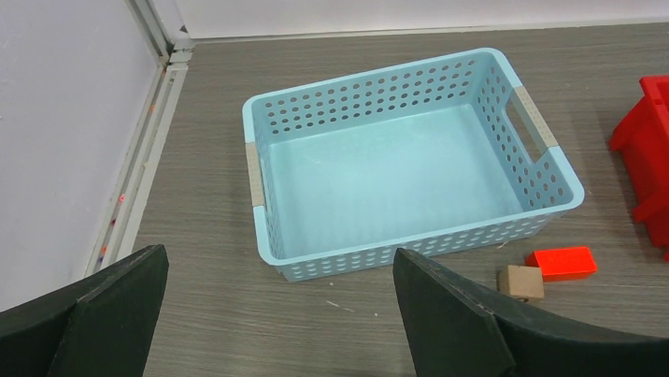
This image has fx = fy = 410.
left or right of the jaws: the red block at pixel (567,264)
a: left
b: right
b: right
How far ahead along the tool axis is the red block at pixel (567,264) from the TCP?
a: 0.36 meters
b: 0.12 meters
c: 0.21 meters
b: 0.12 meters
How far left/right must the TCP travel to sit in line with the brown block at pixel (520,284)?
a: 0.22 meters to the right
b: 0.22 meters to the left
a: 0.22 meters to the right
left or right of the gripper, the blue basket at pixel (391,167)?
a: left
b: right
b: right
0.3 meters forward along the gripper axis — would that still leave it short of the brown block at pixel (520,284)?
a: Yes
b: No
b: No
